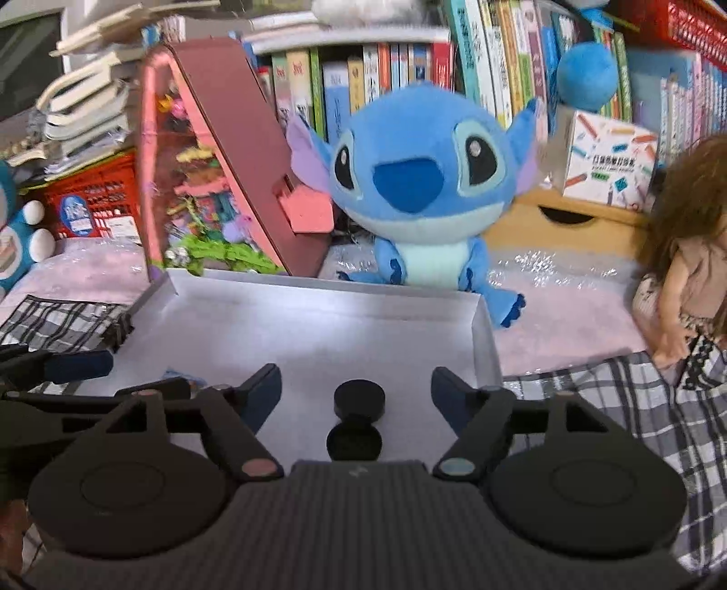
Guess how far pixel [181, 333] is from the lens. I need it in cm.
26.3 centimetres
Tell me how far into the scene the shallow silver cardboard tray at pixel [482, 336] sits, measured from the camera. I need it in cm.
23.8 centimetres
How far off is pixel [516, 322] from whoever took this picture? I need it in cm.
27.4 centimetres
